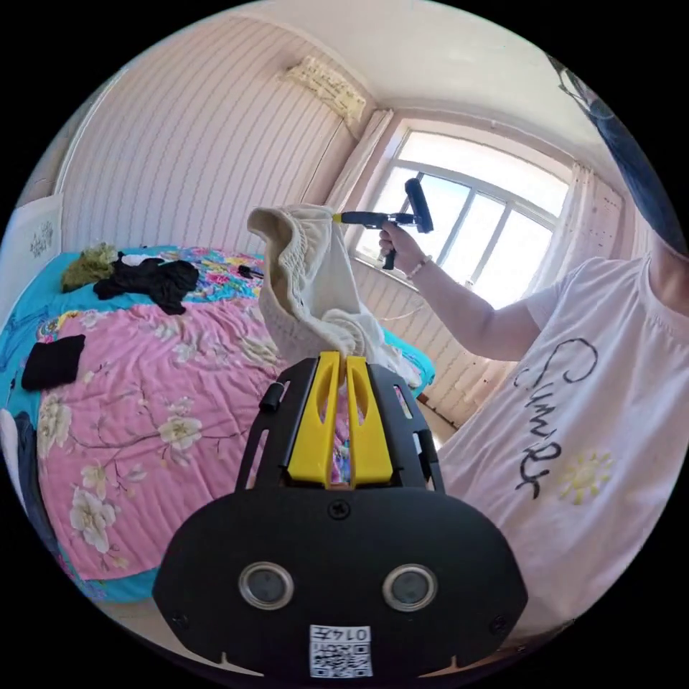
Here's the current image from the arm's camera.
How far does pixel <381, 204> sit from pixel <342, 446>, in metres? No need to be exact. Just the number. 2.5
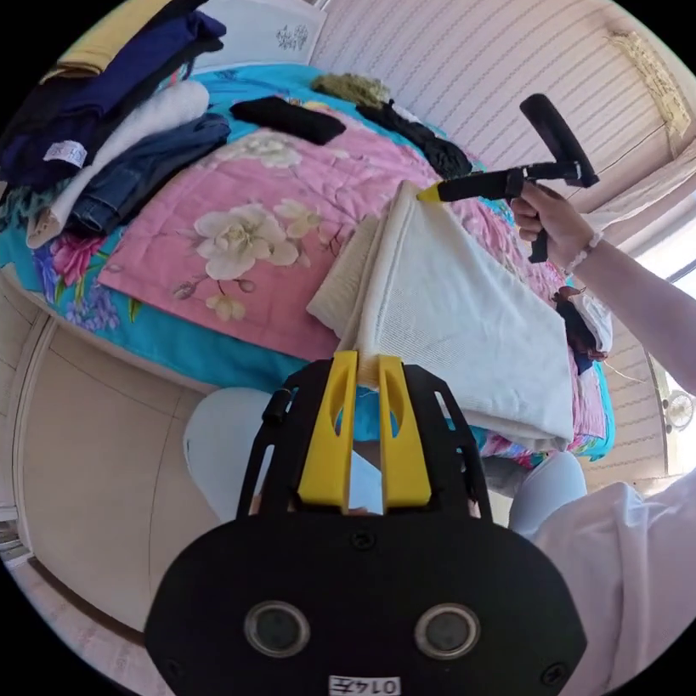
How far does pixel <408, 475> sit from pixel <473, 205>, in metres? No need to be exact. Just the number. 0.9
